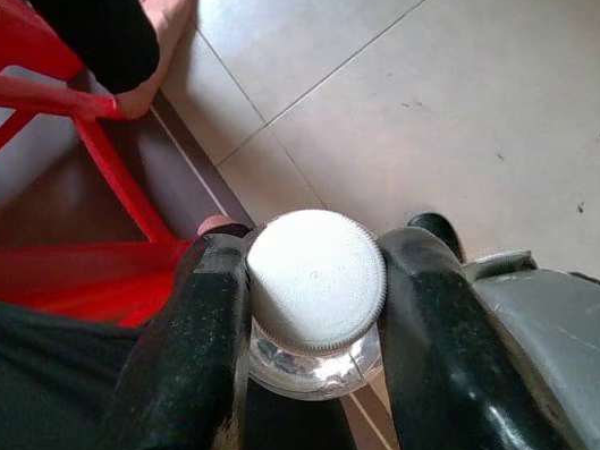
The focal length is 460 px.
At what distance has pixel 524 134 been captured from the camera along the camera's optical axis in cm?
62.5

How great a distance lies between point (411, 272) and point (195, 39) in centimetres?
70.6

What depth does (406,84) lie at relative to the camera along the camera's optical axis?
64.6cm

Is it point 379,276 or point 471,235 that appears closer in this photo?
point 379,276

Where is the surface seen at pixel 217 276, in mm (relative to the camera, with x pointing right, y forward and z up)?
(-14, 75, -8)

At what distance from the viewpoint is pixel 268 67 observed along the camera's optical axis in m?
0.679

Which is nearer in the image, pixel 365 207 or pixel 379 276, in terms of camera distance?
pixel 379 276

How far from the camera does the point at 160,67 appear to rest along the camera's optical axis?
2.255 feet

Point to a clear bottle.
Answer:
[317, 297]

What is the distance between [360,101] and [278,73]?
0.127 metres

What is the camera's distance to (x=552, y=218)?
62.4cm

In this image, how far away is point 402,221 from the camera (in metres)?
0.654

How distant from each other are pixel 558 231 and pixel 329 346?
0.635 m

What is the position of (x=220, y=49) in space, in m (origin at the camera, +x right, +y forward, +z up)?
(-0.119, 0.691, 0.263)

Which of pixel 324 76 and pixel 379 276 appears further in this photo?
pixel 324 76

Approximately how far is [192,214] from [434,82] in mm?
399

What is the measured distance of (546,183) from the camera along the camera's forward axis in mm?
624

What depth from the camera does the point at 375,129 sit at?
0.655 m
